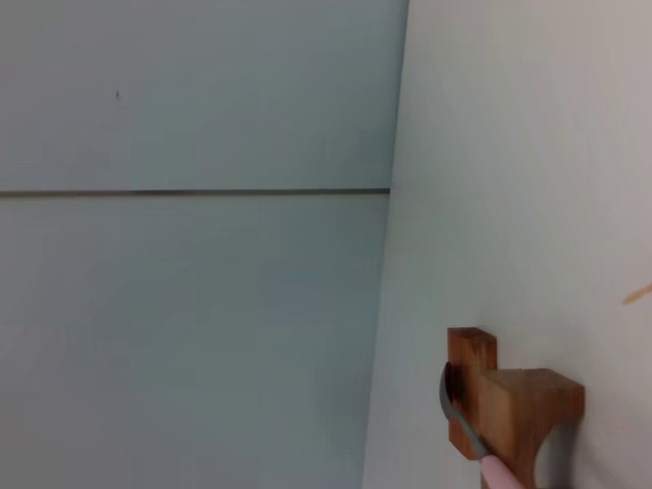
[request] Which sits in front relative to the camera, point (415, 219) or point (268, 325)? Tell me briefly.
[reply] Point (415, 219) is closer to the camera.
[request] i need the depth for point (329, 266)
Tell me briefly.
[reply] I'd say 56.6 cm.
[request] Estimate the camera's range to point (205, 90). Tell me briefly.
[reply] Looks like 49.9 cm.
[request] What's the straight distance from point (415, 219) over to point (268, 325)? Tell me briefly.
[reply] Roughly 18.6 cm in a straight line.
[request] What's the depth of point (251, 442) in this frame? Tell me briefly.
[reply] Roughly 61.1 cm.
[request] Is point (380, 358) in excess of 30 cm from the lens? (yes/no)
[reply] yes
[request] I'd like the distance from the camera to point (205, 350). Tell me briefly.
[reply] That's 56.6 cm.
